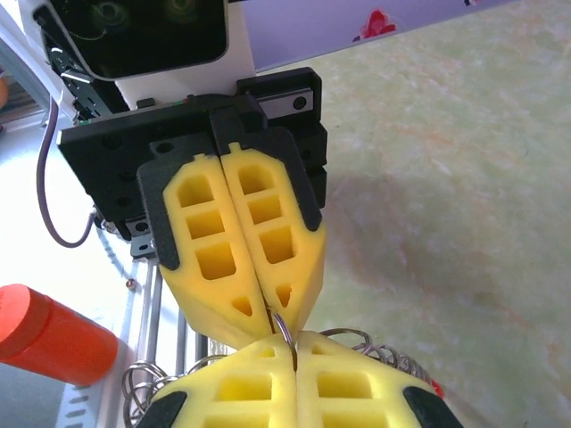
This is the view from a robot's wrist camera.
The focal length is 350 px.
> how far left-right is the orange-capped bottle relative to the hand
left: 0.181 m
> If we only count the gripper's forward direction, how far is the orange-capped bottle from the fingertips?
0.124 m
